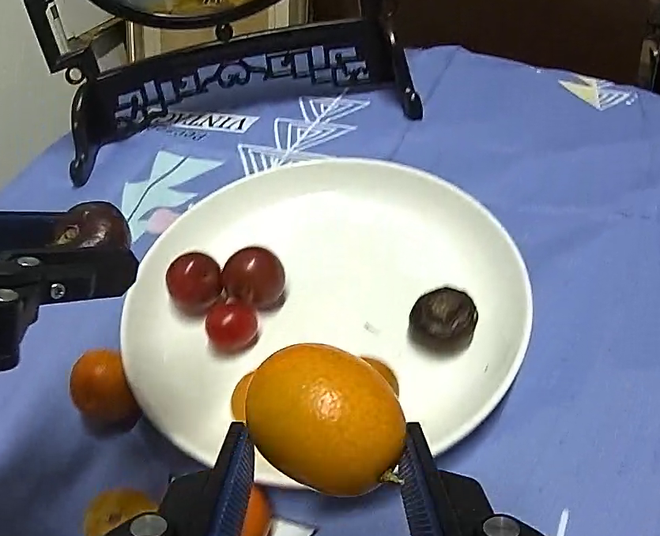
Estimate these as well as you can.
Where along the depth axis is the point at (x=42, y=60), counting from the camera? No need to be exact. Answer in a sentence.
The camera is separated from the point at (x=42, y=60) by 118 cm.
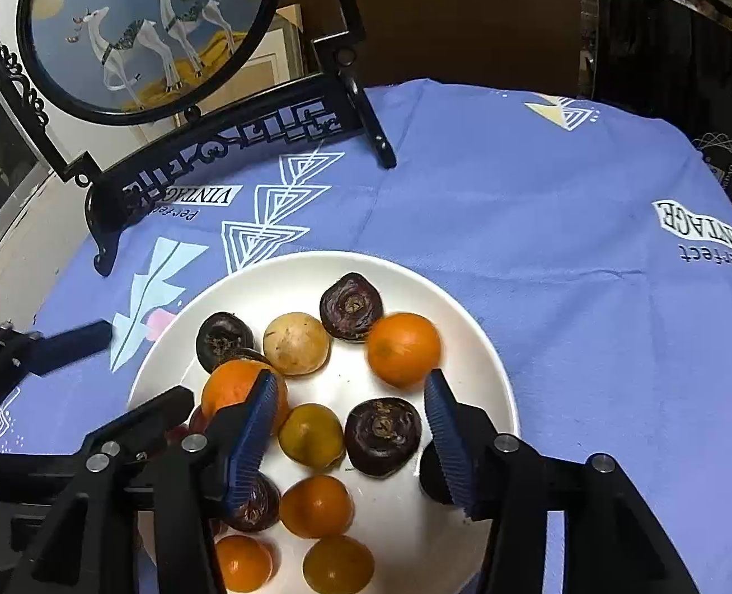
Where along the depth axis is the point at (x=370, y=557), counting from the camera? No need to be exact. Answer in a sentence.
The camera is separated from the point at (x=370, y=557) by 14 cm.
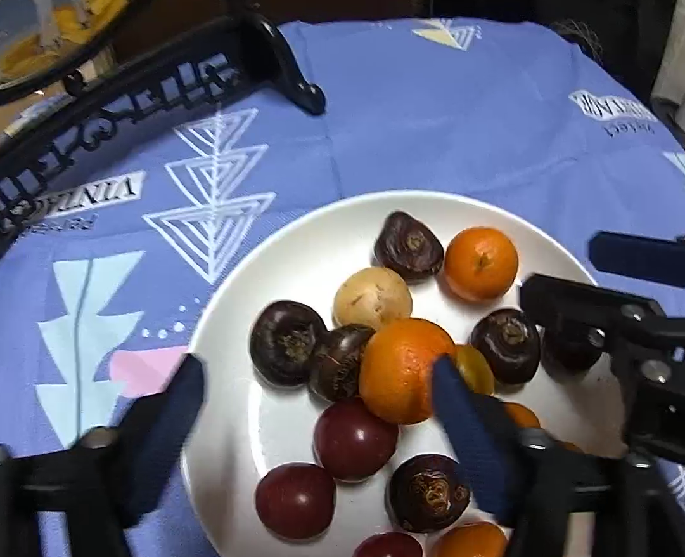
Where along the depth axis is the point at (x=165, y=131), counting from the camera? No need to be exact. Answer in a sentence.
The camera is separated from the point at (x=165, y=131) by 34 cm.
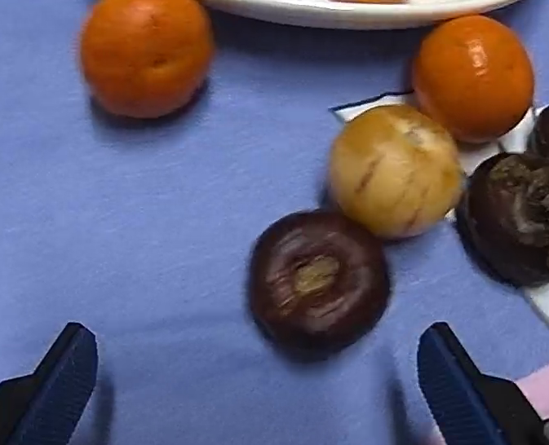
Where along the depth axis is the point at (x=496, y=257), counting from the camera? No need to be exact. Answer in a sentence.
The camera is separated from the point at (x=496, y=257) by 14 cm.
